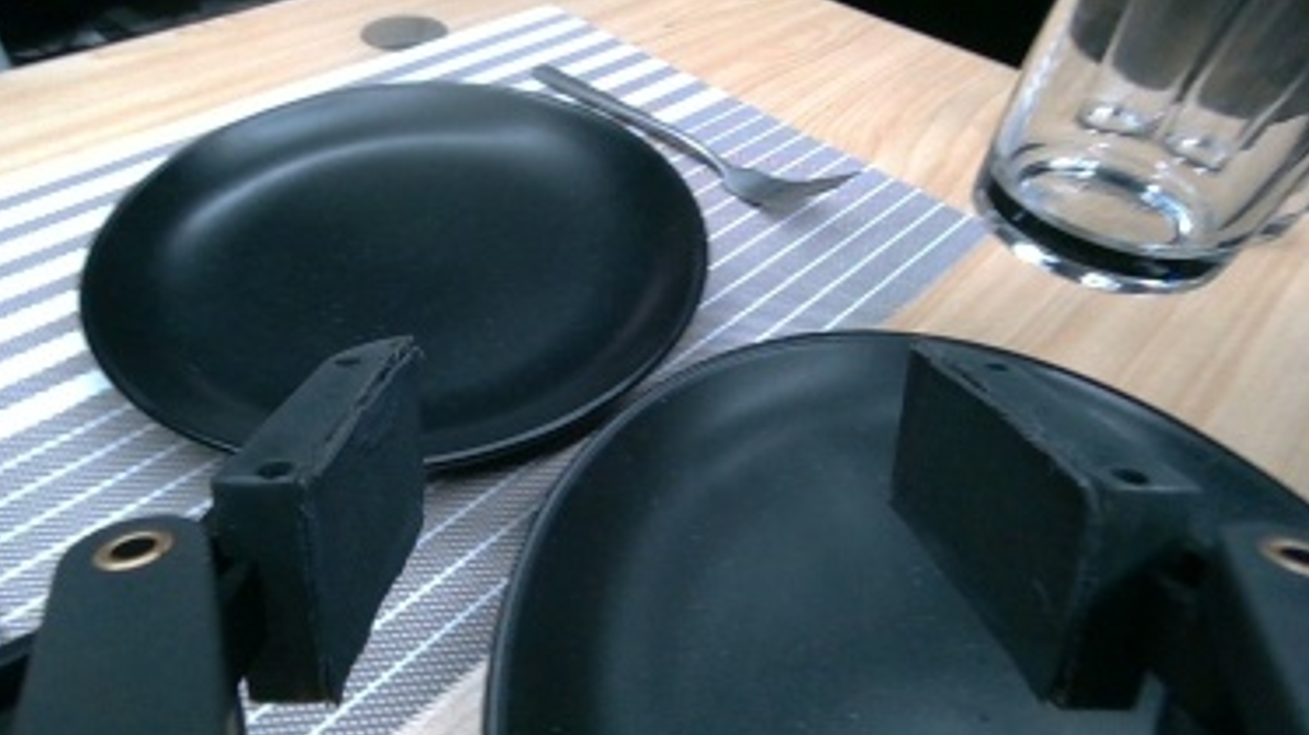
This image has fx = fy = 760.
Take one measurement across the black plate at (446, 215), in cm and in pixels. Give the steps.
True size ≈ 20.6 cm
Edge pixels: (92, 245), (699, 295)
Apparent size = sqrt((699 - 92)^2 + (295 - 245)^2) = 609 px
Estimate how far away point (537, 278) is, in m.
0.284
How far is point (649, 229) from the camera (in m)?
0.292
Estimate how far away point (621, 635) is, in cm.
17.6
